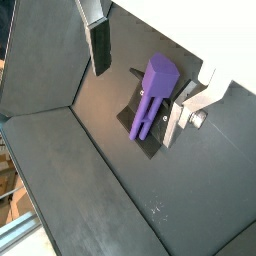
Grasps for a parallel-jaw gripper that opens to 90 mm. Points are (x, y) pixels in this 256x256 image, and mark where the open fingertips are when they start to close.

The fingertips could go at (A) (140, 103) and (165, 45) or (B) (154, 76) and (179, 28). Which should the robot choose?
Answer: A

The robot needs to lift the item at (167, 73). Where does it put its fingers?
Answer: [[143, 64], [175, 91]]

